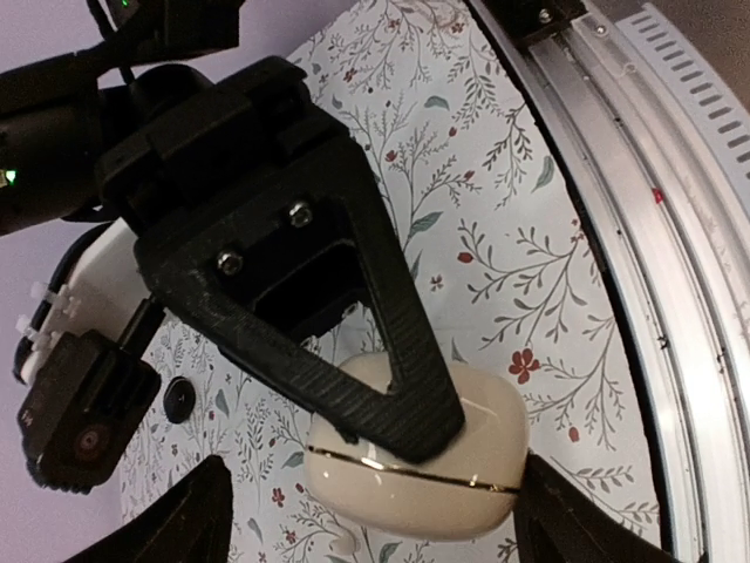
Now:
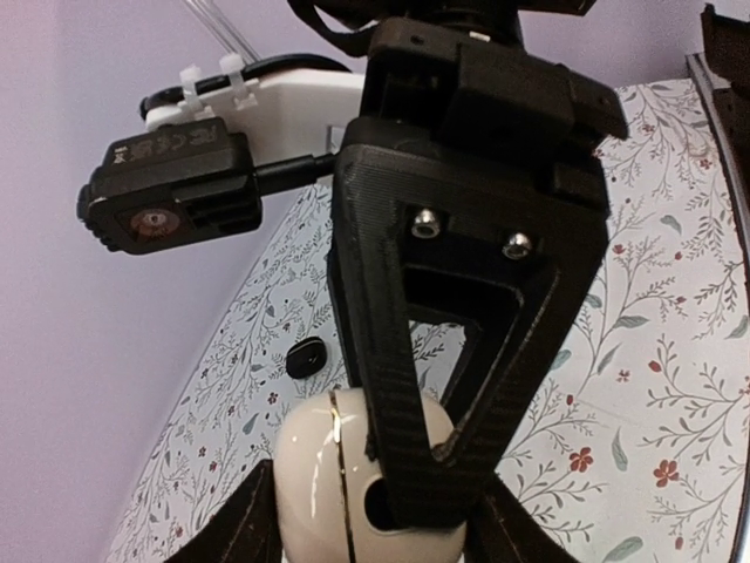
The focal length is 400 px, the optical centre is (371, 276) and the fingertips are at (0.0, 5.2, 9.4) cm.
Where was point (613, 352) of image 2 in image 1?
[417, 263]
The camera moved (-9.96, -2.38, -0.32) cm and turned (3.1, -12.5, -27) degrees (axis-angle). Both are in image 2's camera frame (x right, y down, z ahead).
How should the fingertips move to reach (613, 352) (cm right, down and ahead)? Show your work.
Same point in image 1: (417, 263)
Lens distortion: too large to triangulate
Depth: about 26.6 cm
Right of the camera: about 18.6 cm
Down from the camera: about 5.9 cm
From the fingertips = (right, down, depth) - fingertips = (18.6, 5.9, 26.6) - (0.0, 5.2, 9.4) = (18.6, 0.7, 17.2) cm
If I closed now, would that point be between the fingertips? no
